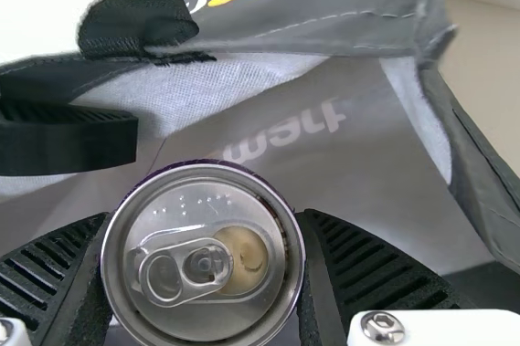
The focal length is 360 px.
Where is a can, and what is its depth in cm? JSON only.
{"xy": [203, 256], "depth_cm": 9.4}
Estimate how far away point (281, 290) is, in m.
0.10
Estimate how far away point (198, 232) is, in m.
0.10
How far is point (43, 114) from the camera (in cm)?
14.9
